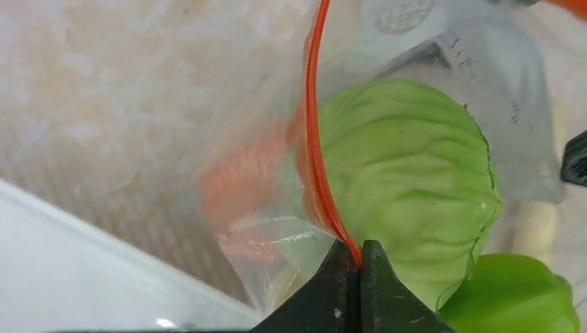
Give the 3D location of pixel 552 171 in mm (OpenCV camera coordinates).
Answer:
(105, 2, 178)

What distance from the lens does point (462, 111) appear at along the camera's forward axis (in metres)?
0.176

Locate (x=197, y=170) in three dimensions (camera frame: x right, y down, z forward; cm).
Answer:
(-7.5, 0.4, 38.8)

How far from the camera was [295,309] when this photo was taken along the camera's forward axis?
0.287 feet

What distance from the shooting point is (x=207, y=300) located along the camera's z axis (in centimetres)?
36.2

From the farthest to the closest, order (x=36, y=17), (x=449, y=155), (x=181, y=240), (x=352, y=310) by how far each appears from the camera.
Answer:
(x=36, y=17), (x=181, y=240), (x=449, y=155), (x=352, y=310)

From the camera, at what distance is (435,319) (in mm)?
80

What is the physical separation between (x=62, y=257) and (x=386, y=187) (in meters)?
0.282

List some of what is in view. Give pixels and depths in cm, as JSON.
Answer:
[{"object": "food", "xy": [411, 191], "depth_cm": 16.3}]

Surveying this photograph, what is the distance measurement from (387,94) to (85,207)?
276 millimetres

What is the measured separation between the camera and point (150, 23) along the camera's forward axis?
415 millimetres

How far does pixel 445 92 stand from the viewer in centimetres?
17.9

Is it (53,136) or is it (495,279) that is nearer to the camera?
(495,279)

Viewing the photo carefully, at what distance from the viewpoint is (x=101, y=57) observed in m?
0.401

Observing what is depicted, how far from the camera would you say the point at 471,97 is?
18.0cm

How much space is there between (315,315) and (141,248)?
30.7cm

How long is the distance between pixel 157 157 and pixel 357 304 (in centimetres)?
31.5

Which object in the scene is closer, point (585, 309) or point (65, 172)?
point (65, 172)
